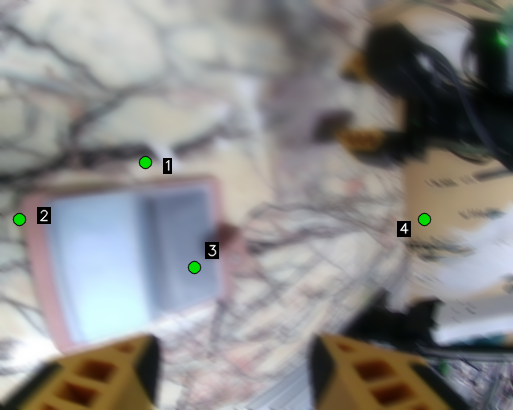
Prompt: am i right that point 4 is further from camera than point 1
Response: yes

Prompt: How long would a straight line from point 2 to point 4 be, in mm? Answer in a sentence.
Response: The distance from point 2 to point 4 is 799 mm.

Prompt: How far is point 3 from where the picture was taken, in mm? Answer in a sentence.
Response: Along the camera's viewing axis, point 3 is 220 mm out.

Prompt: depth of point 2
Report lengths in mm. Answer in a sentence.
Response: In camera coordinates, point 2 has a depth of 137 mm.

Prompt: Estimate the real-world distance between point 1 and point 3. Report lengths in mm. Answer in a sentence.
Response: Measured in 3D, the distance from point 1 to point 3 is 87 mm.

